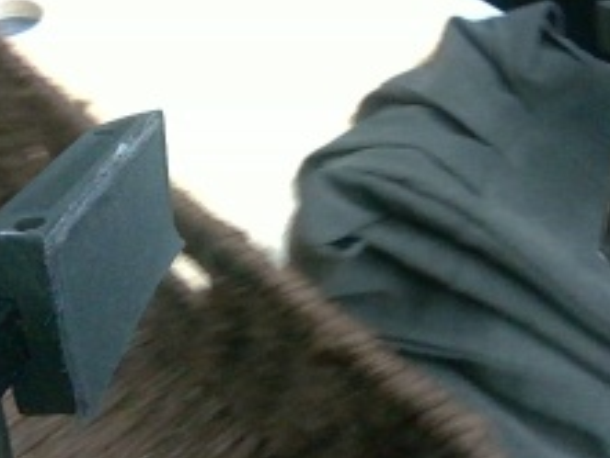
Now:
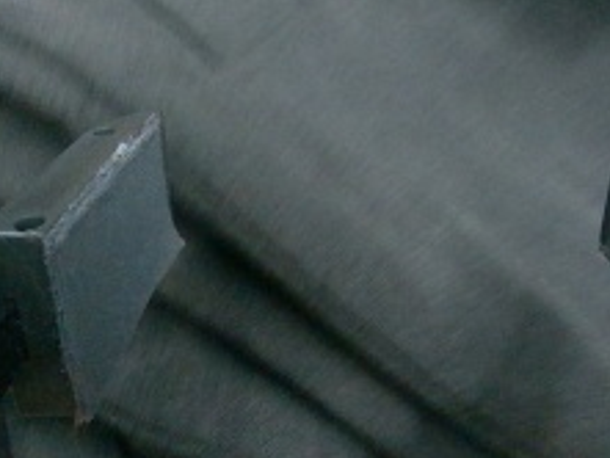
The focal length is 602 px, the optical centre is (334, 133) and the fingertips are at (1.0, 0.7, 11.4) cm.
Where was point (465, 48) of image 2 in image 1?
[583, 172]
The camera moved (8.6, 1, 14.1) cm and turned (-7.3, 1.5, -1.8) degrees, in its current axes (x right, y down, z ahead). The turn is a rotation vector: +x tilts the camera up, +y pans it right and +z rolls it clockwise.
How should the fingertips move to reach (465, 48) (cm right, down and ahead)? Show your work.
In image 1: (583, 172)
Lens distortion: small
Without the rotation = (583, 172) rotated by (7.3, -1.5, 1.8) degrees = (564, 103)
Disparity in x = 564 - 465 = 99 px
Pixels from centre = 564 - 334 = 230 px
Depth = (focal length * move right - pixels from centre * move ahead) / disparity = (602 * 8.6 - 230 * 14.1) / 99 = (5177.2 - 3243) / 99 = 1934.2 / 99 = 19.5 cm
Right of the camera = (x - centre x) * depth / focal length = (465 - 334) * 19.5 / 602 = 4.2 cm
Down from the camera = (y - centre y) * depth / focal length = (48 - 133) * 19.5 / 602 = -2.8 cm
From the fingertips = (right, down, depth) - fingertips = (4.2, -2.8, 19.5) - (1.0, 0.7, 11.4) = (3.2, -3.5, 8.1) cm
Would the fingertips close on that exact spot? no
